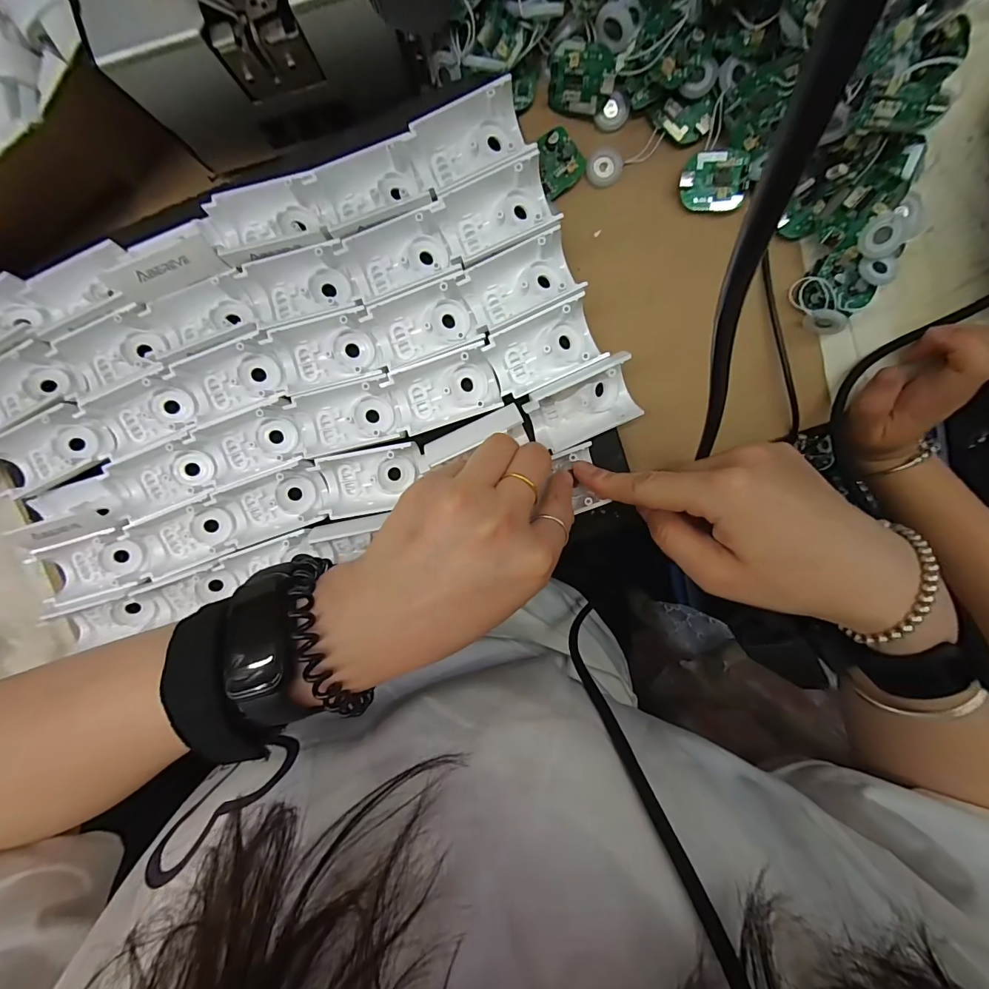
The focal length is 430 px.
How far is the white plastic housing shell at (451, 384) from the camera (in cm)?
23.2
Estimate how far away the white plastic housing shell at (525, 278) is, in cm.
22.3
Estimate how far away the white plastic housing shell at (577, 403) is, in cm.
22.9
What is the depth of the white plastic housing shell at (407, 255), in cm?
22.3
